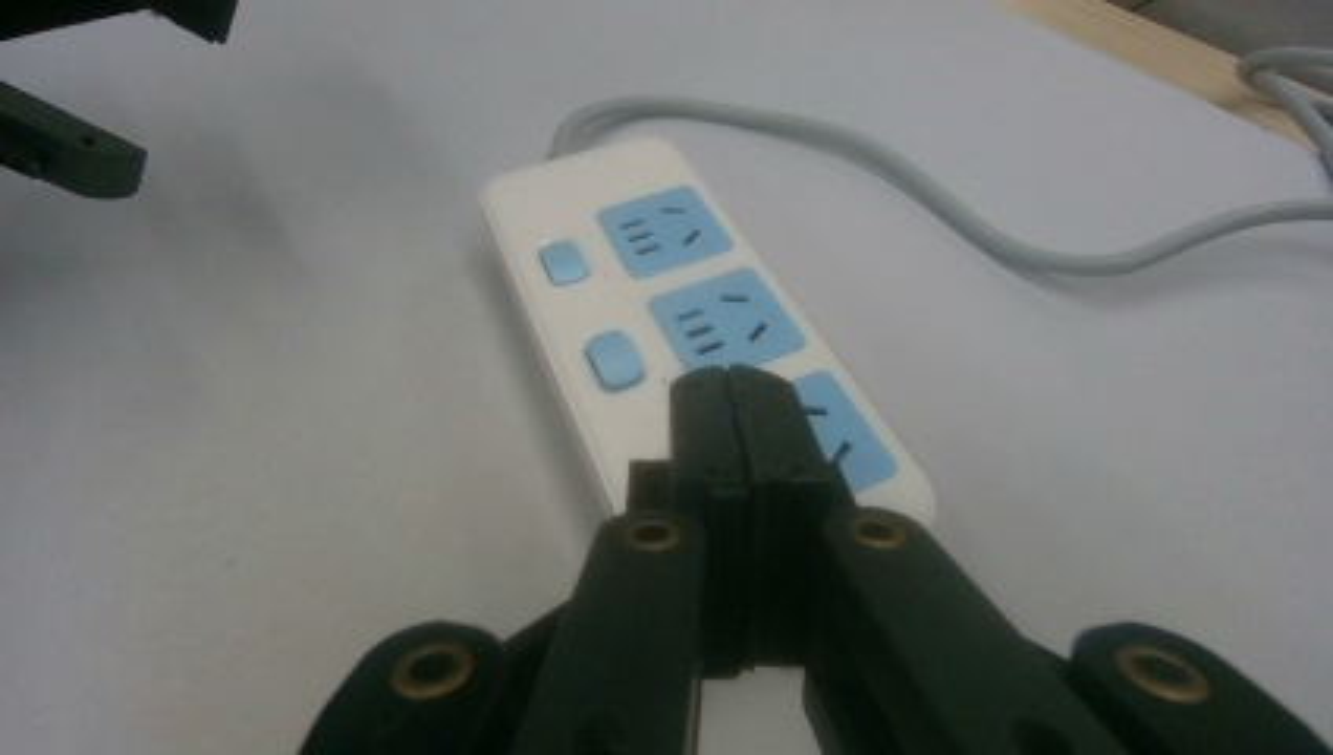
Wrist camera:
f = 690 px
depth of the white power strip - 7.9 in
